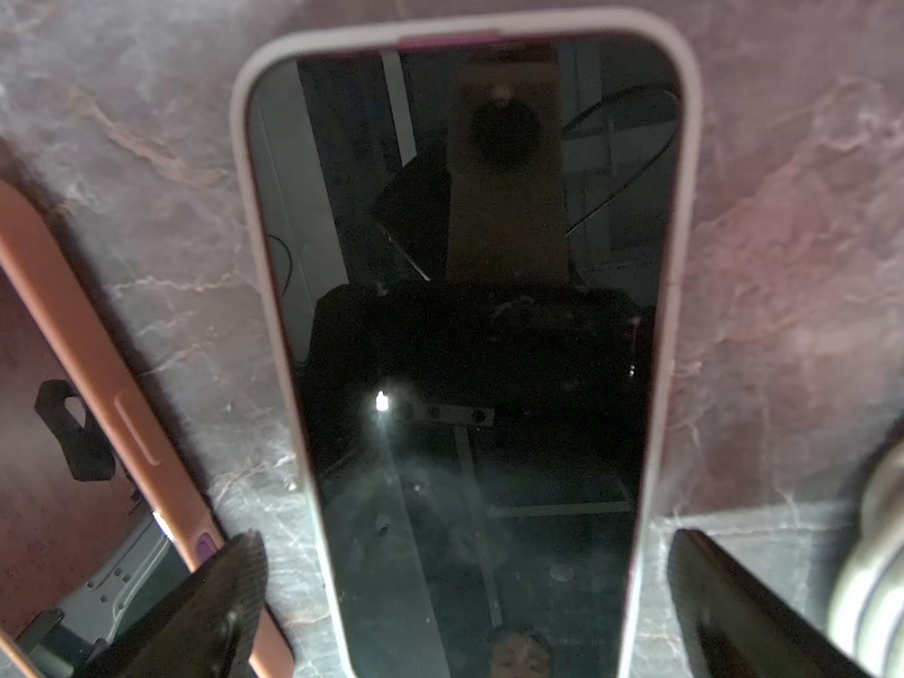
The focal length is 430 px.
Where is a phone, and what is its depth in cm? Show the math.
Pixel: (436, 348)
Edge pixels: (274, 355), (672, 355)
Size in the image = 672 - 274 = 398 px
Real size ~ 7.9 cm
Depth = focal length * real size / size in the image = 430 * 7.9 / 398 = 8.5 cm
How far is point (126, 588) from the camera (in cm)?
11.0
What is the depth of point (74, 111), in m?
0.081
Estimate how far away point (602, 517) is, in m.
0.092
